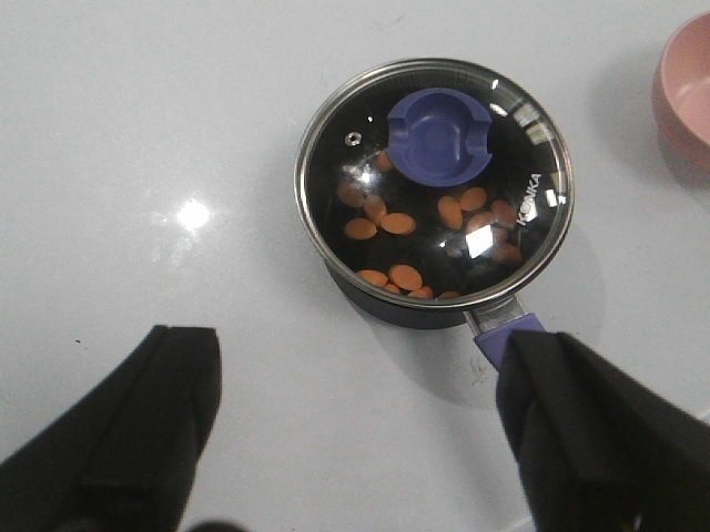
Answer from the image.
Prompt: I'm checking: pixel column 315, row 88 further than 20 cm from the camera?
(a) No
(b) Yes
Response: (b)

